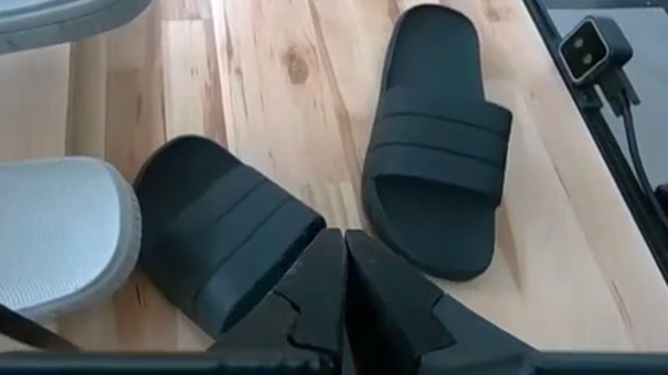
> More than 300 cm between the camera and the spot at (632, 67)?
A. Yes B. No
B.
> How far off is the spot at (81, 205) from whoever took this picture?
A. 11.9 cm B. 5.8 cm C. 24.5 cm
C.
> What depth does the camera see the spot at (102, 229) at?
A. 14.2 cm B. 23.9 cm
B.
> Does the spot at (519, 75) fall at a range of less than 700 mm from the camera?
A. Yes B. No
A.
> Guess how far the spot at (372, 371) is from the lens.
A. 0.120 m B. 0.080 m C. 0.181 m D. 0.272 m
B.
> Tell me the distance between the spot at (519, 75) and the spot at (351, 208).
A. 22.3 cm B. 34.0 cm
A.
